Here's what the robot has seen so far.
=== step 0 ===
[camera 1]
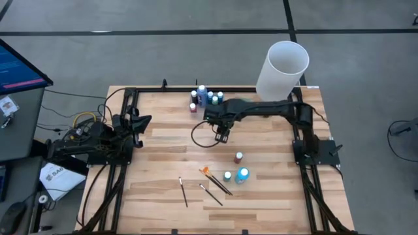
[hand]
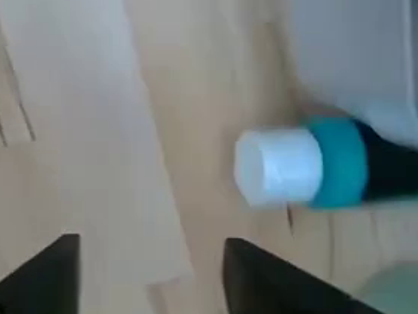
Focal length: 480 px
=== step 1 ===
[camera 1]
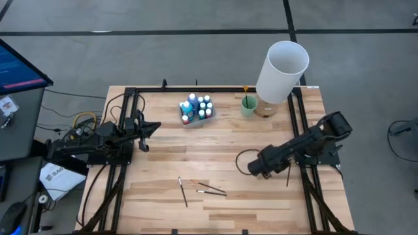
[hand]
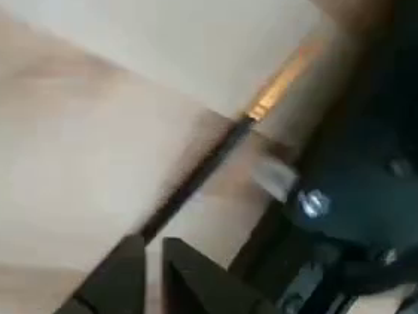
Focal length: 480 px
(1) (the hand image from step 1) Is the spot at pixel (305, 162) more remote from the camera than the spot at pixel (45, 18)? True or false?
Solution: True
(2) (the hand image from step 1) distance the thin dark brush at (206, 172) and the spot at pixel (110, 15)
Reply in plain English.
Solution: Going straight from the thin dark brush at (206, 172) to the spot at pixel (110, 15) covers 6.9 centimetres.
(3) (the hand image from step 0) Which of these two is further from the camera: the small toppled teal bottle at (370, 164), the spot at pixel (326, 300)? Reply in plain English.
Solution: When the small toppled teal bottle at (370, 164) and the spot at pixel (326, 300) are compared by camera distance, the farther is the small toppled teal bottle at (370, 164).
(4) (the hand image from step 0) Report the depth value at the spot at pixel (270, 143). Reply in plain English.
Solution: The depth of the spot at pixel (270, 143) is 17.8 centimetres.
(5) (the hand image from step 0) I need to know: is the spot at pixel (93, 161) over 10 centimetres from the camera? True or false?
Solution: True
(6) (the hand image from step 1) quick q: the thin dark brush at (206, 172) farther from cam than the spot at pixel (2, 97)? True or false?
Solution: True
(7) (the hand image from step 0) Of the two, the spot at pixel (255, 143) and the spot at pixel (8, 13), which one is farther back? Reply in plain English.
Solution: Comparing how far the spot at pixel (255, 143) and the spot at pixel (8, 13) are from the camera, the farther is the spot at pixel (255, 143).
